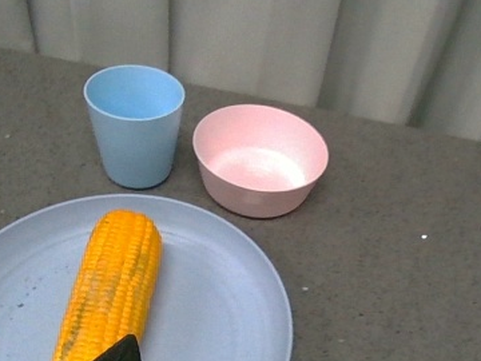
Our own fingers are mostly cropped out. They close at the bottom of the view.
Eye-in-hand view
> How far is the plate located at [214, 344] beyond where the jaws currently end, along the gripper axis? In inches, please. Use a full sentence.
Looking down the gripper's axis, the fingertips are behind the plate located at [214, 344] by 8.0 in.
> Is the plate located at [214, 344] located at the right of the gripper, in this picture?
No.
